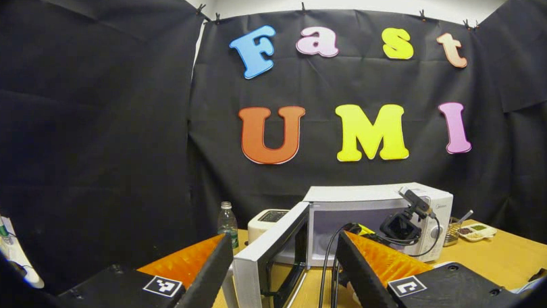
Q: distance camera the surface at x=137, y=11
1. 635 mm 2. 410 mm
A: 1. 635 mm
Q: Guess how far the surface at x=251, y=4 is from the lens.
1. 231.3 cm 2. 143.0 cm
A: 2. 143.0 cm
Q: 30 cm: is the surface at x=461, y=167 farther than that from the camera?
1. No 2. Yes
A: 2. Yes
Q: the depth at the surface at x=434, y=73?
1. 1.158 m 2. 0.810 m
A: 2. 0.810 m
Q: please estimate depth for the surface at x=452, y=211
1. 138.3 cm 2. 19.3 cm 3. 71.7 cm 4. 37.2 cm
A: 3. 71.7 cm
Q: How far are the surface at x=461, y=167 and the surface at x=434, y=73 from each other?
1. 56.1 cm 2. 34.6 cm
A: 1. 56.1 cm
